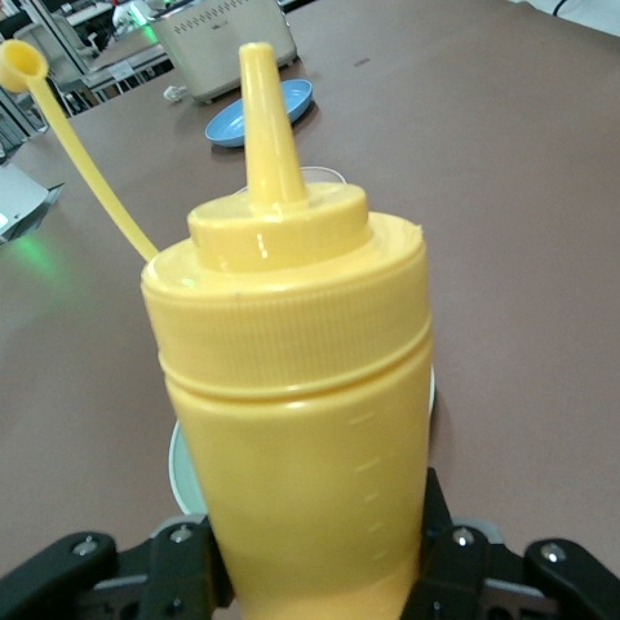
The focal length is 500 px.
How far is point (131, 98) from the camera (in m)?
1.358
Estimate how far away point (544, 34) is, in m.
0.733
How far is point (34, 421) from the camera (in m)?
0.478
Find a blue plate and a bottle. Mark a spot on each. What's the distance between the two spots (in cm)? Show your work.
Blue plate: at (226, 128), depth: about 83.6 cm
Bottle: at (289, 309), depth: about 8.1 cm
Gap in the image plane: about 38.8 cm
Depth gap = 83.6 - 8.1 = 75.5 cm
Distance = sqrt(gap in the image plane^2 + depth gap^2) = sqrt(38.8^2 + 75.5^2) = 84.9 cm
